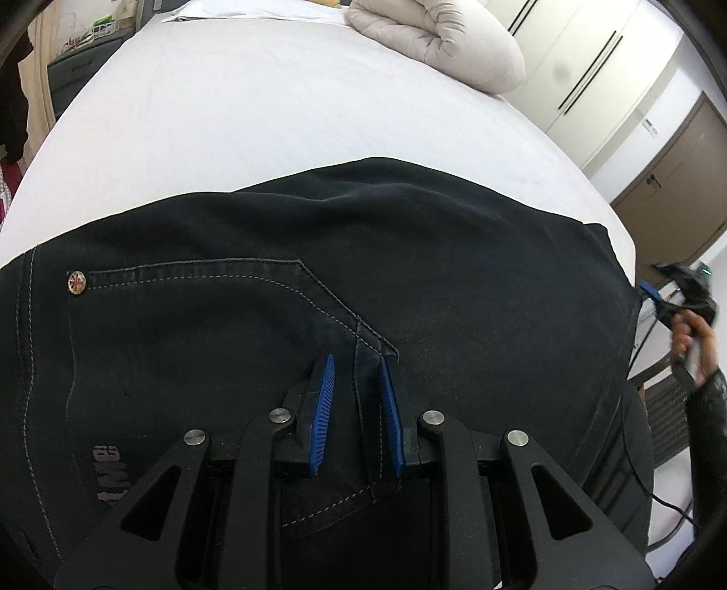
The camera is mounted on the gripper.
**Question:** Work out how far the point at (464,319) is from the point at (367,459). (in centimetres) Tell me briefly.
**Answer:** Straight line: 9.2 cm.

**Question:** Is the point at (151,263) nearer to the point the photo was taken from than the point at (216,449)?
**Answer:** No.

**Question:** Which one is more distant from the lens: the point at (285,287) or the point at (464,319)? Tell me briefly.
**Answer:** The point at (464,319) is deeper.

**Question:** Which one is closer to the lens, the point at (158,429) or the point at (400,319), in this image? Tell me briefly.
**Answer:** Going with the point at (158,429).

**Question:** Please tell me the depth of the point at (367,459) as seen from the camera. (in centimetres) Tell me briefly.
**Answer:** Somewhere near 10.3 cm.

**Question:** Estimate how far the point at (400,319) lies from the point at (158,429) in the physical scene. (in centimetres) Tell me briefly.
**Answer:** approx 12.1 cm

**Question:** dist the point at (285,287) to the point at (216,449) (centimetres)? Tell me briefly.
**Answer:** Just about 7.8 cm.

